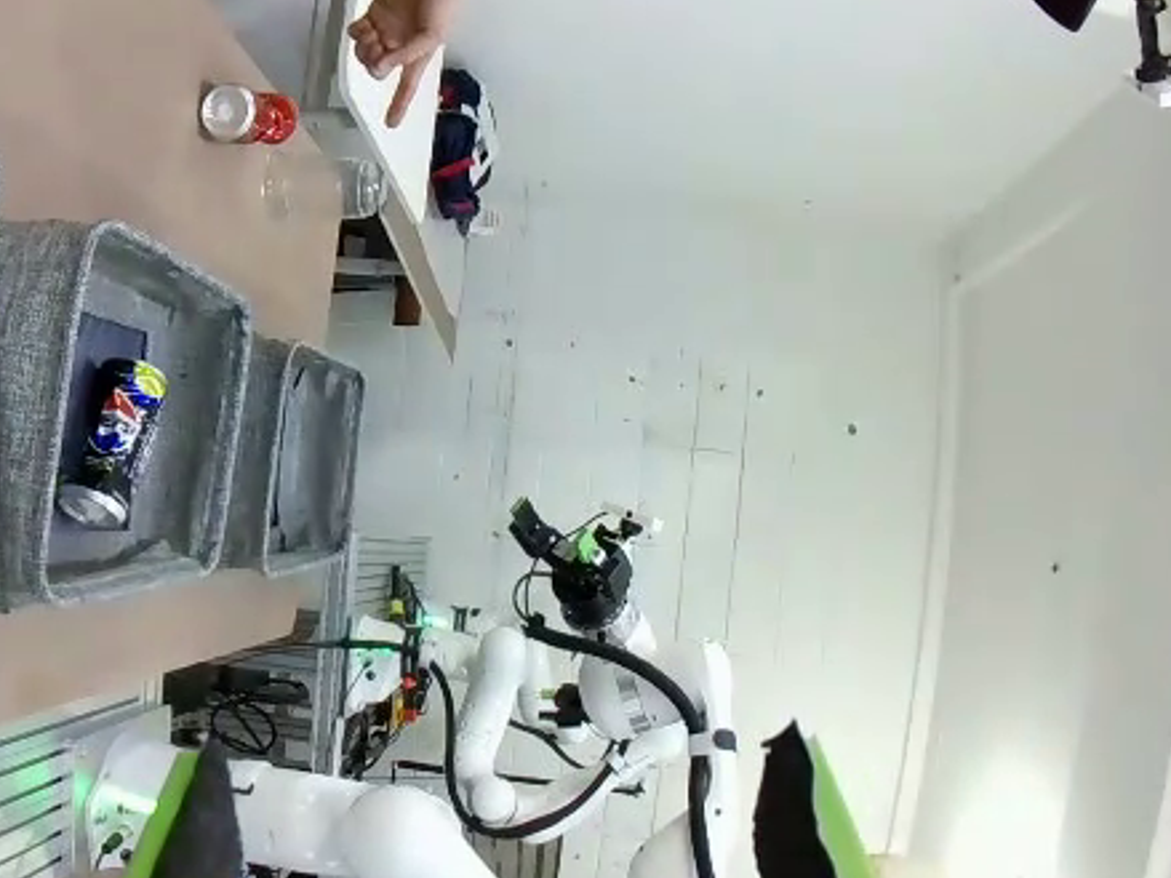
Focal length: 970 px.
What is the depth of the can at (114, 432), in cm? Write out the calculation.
Physical size ≈ 12.2 cm
Edge pixels: (87, 527), (135, 360)
Size in the image = √((135 − 87)² + (527 − 360)²) = 174 px
Distance = focal length × physical size ÷ size in the image = 970 × 12.2 ÷ 174 = 68.0 cm
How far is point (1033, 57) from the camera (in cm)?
197.1
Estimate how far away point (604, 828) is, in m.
3.376
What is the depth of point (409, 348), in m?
3.752
